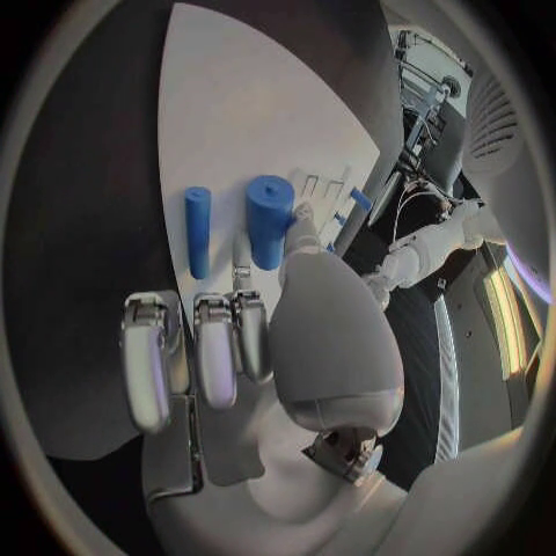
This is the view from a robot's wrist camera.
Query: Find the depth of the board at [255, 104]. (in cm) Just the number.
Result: 7.2
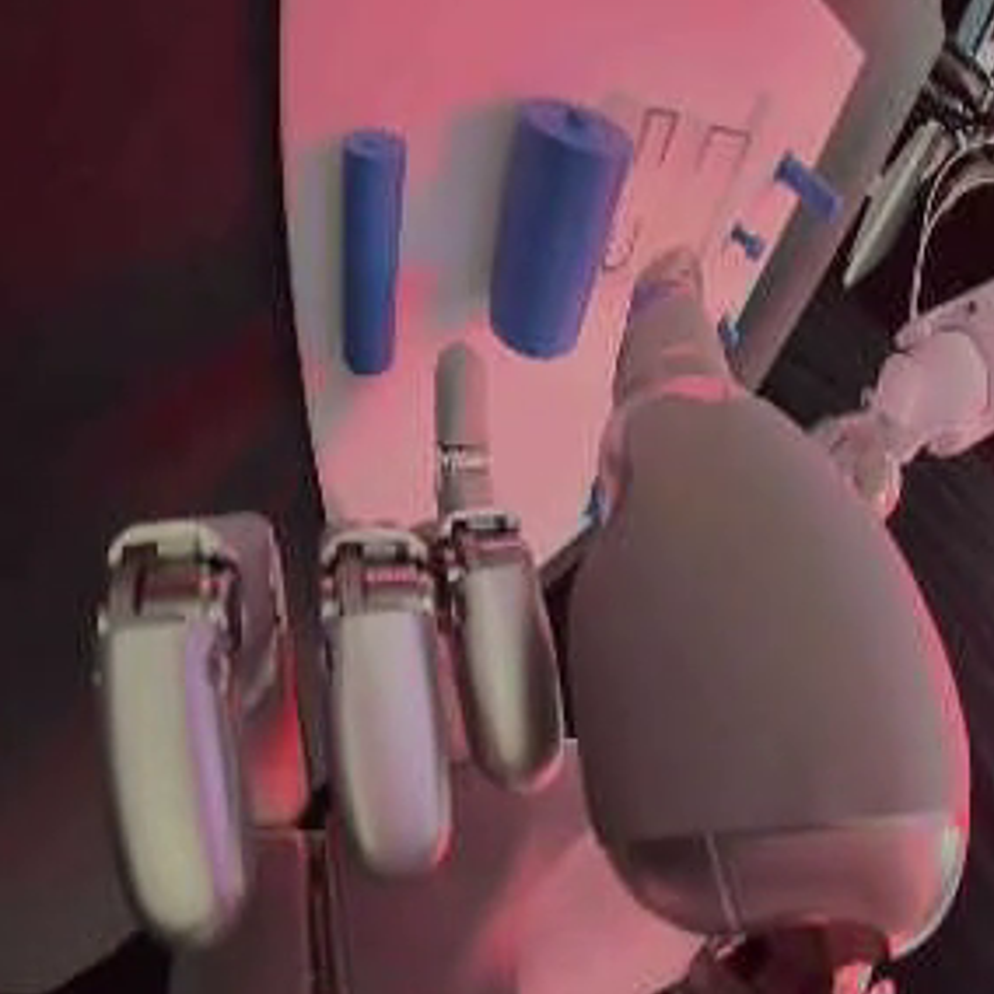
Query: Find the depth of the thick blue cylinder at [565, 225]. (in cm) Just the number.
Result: 12.3
